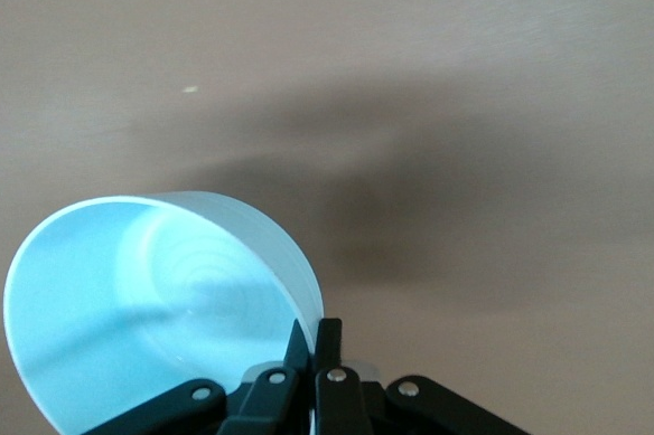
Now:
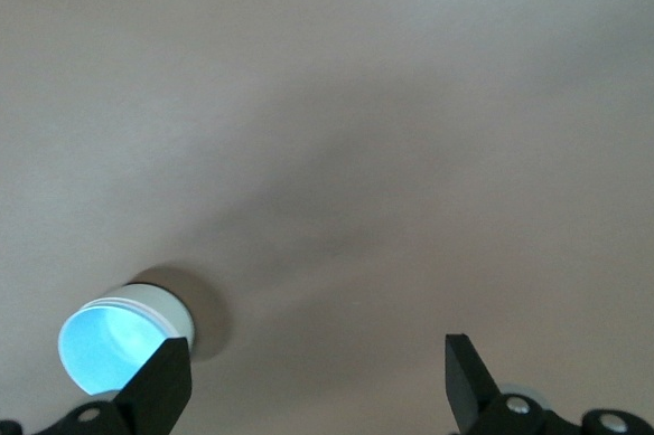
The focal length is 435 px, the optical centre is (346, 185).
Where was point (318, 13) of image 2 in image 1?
[15, 168]
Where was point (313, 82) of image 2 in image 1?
[4, 228]
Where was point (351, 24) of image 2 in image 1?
[45, 189]
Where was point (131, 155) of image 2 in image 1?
out of view
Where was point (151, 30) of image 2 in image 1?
out of view
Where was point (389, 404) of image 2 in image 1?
out of view
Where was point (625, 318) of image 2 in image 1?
out of view
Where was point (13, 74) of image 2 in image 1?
out of view
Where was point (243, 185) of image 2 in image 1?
out of view
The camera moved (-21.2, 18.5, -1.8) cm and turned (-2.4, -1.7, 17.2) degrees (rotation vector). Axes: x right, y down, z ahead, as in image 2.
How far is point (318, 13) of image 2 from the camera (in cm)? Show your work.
Match in image 1: (15, 168)
Lens distortion: small
Without the rotation = (15, 168) rotated by (2.4, 1.7, -17.2) degrees = (42, 245)
Disparity in x = 42 - 318 = -276 px
Pixels from centre = 42 - 346 = -304 px
Depth = (focal length * move right - pixels from centre * move ahead) / disparity = (435 * (-21.2) - (-304) * (-1.8)) / (-276) = (-9222 - 547.2) / (-276) = -9769.2 / (-276) = 35.4 cm
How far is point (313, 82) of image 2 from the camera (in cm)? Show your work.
Match in image 1: (4, 228)
Lens distortion: small
Without the rotation = (4, 228) rotated by (2.4, 1.7, -17.2) degrees = (51, 303)
Disparity in x = 51 - 313 = -262 px
Pixels from centre = 51 - 346 = -295 px
Depth = (focal length * move right - pixels from centre * move ahead) / disparity = (435 * (-21.2) - (-295) * (-1.8)) / (-262) = (-9222 - 531) / (-262) = -9753 / (-262) = 37.2 cm
